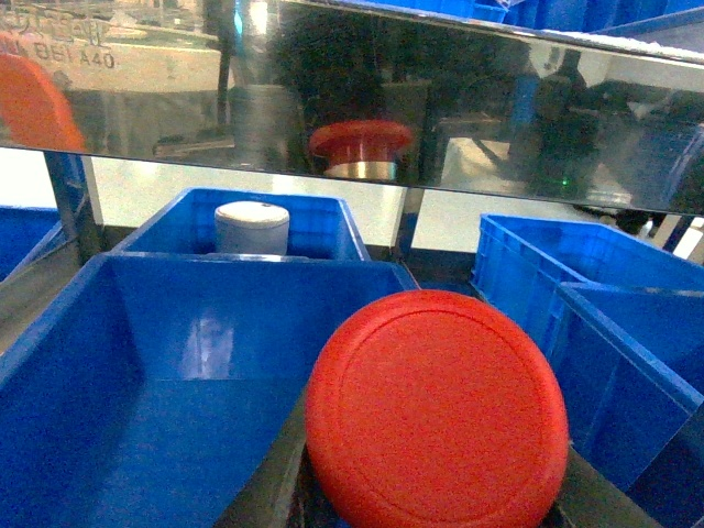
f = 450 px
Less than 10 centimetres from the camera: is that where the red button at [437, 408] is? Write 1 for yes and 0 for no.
1
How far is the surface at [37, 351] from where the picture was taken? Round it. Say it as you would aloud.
thirty-four centimetres
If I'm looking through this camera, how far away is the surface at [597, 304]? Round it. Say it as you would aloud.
sixty centimetres
